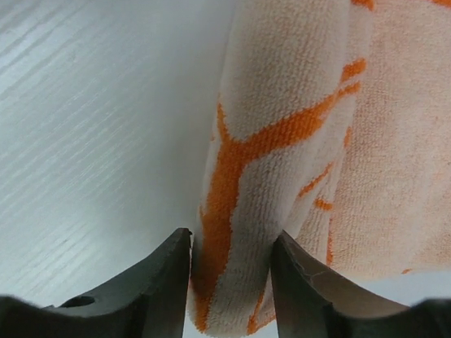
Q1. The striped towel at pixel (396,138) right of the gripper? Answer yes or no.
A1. Yes.

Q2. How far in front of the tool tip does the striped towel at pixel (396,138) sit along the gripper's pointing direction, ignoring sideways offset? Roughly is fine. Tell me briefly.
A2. 0.04 m more.

